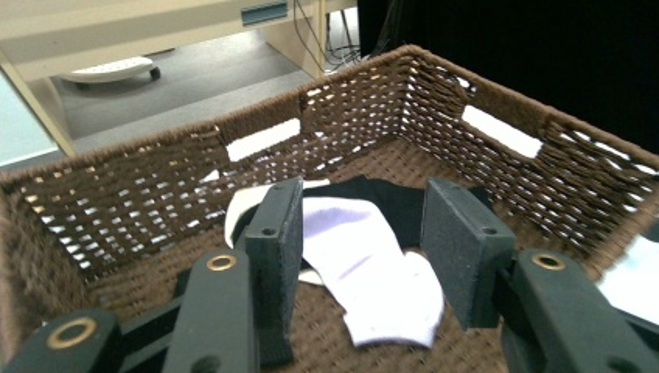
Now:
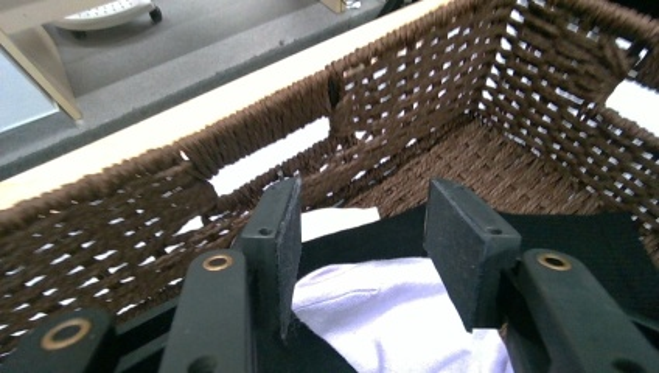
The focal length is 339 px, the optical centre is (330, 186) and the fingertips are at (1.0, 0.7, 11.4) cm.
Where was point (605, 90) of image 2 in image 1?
[460, 111]
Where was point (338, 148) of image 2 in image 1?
[304, 141]
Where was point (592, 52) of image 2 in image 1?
[451, 89]
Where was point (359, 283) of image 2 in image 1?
[312, 207]
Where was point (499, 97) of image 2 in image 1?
[412, 121]
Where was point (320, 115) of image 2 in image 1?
[293, 117]
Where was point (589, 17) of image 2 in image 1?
[446, 70]
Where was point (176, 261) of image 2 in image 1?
[199, 201]
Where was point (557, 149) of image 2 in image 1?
[447, 152]
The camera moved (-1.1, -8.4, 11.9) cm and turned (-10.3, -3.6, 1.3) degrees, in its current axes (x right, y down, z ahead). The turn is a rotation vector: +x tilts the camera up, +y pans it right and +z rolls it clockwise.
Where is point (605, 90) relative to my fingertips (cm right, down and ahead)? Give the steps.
Same point in image 1: (460, 111)
Lens distortion: small
Corrected for the turn = (460, 111) rotated by (10.3, 3.6, -1.3) degrees = (491, 37)
Shift in x = 491 - 605 = -114 px
Pixels from centre = 491 - 330 = 161 px
Depth = (focal length * move right - pixels from centre * move ahead) / shift = (339 * (-1.1) - 161 * 11.9) / (-114) = (-372.9 - 1915.9) / (-114) = -2288.8 / (-114) = 20.1 cm
Right of the camera: about 16.5 cm
Down from the camera: about -5.8 cm
From the fingertips = (right, down, depth) - fingertips = (16.5, -5.8, 20.1) - (1.0, 0.7, 11.4) = (15.5, -6.5, 8.7) cm
If I closed now, would that point be between the fingertips? no
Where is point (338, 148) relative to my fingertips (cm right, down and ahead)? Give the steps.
Same point in image 1: (304, 141)
Lens distortion: small
Corrected for the turn = (304, 141) rotated by (10.3, 3.6, -1.3) degrees = (323, 77)
Shift in y = 77 - 148 = -71 px
Pixels from centre = 77 - 186 = -109 px
Depth = (focal length * move down - pixels from centre * move ahead) / shift = (339 * (-8.4) - (-109) * 11.9) / (-71) = (-2847.6 - (-1297.1)) / (-71) = -1550.5 / (-71) = 21.8 cm
Right of the camera = (x - centre x) * depth / focal length = (338 - 330) * 21.8 / 339 = 0.5 cm
Down from the camera = (y - centre y) * depth / focal length = (148 - 186) * 21.8 / 339 = -2.4 cm
From the fingertips = (right, down, depth) - fingertips = (0.5, -2.4, 21.8) - (1.0, 0.7, 11.4) = (-0.5, -3.1, 10.4) cm
If I closed now, would that point be between the fingertips? no
